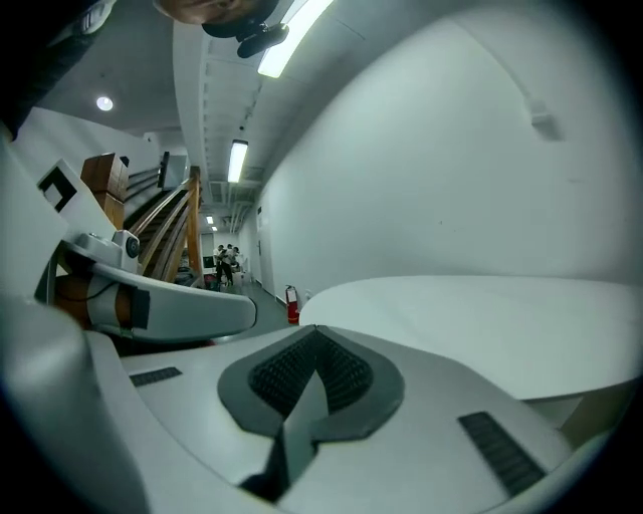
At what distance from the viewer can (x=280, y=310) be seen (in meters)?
2.261

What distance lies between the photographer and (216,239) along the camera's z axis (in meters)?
4.887

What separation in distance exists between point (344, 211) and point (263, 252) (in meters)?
2.492

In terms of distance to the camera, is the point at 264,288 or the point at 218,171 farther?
the point at 264,288

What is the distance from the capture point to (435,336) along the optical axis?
0.621 ft

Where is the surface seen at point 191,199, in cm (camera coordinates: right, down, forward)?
(-195.8, -83.2, 181.1)

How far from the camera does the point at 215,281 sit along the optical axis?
3.262 meters

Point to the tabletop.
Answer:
[483,311]

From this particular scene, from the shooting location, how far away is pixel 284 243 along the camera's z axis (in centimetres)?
204.5

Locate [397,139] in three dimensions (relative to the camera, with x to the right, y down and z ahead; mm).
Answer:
(397, -602, 632)

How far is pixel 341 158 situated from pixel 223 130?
1.871 m

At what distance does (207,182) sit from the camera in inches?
100.40

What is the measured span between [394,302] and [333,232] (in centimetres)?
87.2

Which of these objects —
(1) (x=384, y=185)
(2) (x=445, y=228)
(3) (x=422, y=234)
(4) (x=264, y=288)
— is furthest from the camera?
(4) (x=264, y=288)

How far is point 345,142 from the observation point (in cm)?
94.9

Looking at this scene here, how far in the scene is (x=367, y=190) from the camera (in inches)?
33.50

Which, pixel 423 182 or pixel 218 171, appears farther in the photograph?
pixel 218 171

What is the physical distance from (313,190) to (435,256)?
1.126m
